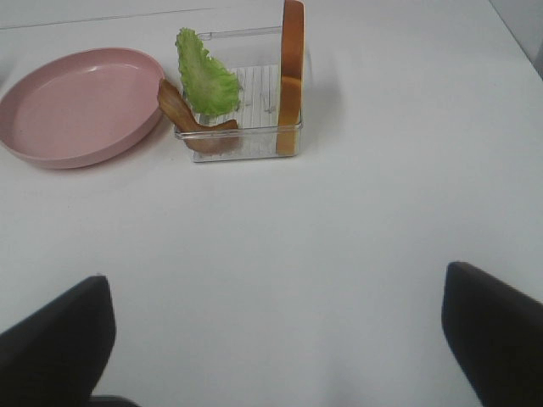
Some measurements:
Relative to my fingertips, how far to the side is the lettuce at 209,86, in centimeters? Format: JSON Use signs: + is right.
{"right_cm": -6.8}

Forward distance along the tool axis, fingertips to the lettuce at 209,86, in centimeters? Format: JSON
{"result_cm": 43.7}

